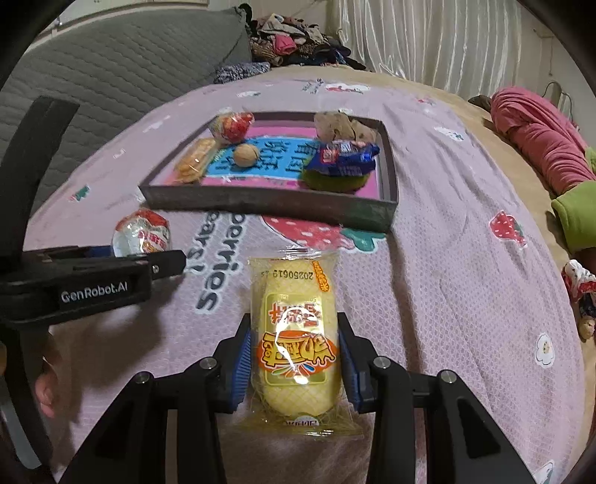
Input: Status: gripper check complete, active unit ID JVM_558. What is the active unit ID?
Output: The active unit ID is JVM_558.
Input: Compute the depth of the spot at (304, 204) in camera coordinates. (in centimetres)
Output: ~21 cm
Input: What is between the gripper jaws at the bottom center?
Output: It is a snack cake in a clear and yellow wrapper.
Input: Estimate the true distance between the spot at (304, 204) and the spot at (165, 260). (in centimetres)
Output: ~13 cm
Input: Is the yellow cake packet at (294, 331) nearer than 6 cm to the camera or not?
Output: no
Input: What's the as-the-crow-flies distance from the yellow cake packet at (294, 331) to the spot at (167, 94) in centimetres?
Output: ~107 cm
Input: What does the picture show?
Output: A black gripper holds a yellow packaged snack over a bed, with a tray of small items behind it and another gripper arm at the left.
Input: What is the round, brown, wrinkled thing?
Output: It looks like a walnut.
